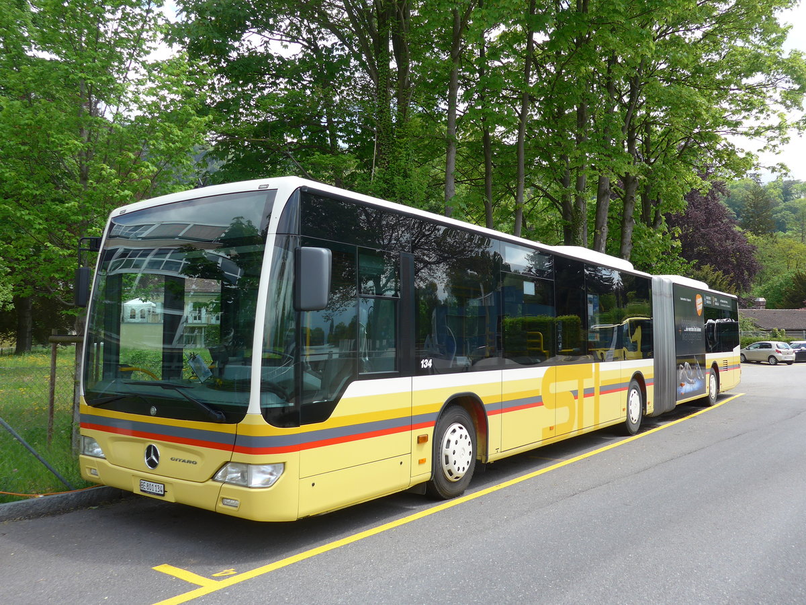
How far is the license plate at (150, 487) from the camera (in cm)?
544.2
